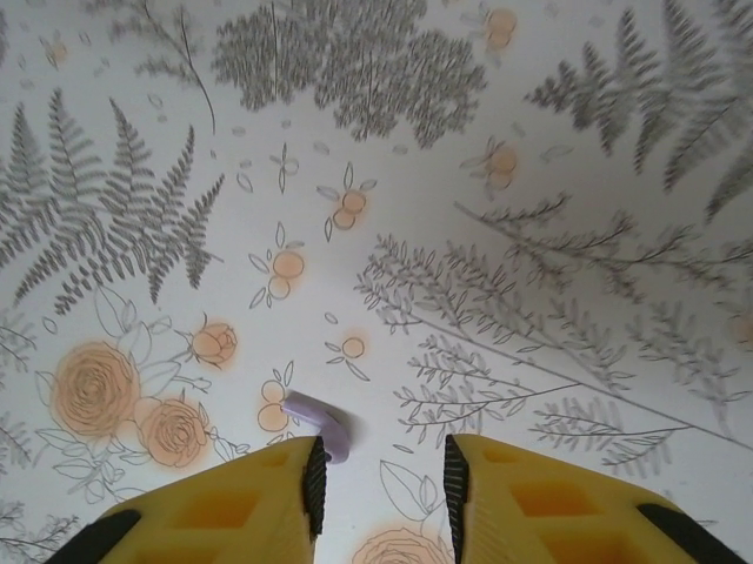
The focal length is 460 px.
Along the approach direction, how far is the earbud past the fingertips? No need to be exact.
7 centimeters.

Looking at the image, is the earbud situated on the gripper's left or right?
Left.

